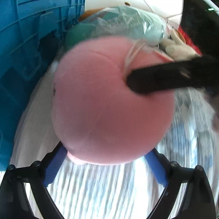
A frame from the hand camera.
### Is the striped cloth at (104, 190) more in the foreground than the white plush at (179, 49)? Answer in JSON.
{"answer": true}

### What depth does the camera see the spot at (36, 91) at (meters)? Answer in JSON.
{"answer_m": 0.184}

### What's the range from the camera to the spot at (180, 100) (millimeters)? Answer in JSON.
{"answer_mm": 225}

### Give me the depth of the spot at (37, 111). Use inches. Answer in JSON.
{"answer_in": 6.3}

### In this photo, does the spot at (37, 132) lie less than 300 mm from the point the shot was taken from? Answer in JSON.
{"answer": true}

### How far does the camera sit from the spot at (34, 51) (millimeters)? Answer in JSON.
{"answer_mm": 101}

